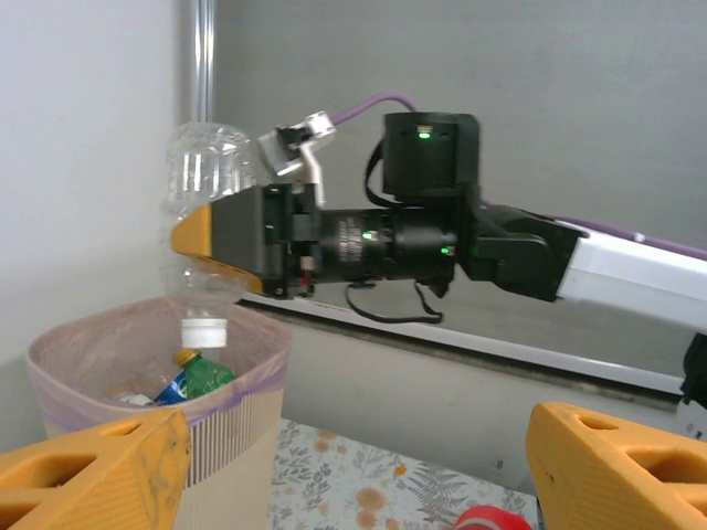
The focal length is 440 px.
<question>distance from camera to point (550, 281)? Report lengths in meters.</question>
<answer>Somewhere near 0.317 meters.</answer>
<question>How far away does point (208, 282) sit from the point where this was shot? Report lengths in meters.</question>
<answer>Maybe 0.321 meters.</answer>
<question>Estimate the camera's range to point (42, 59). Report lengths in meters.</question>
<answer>0.590 meters or so.</answer>
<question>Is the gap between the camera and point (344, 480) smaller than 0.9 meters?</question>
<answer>yes</answer>
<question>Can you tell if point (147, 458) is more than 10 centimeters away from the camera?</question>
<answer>no</answer>
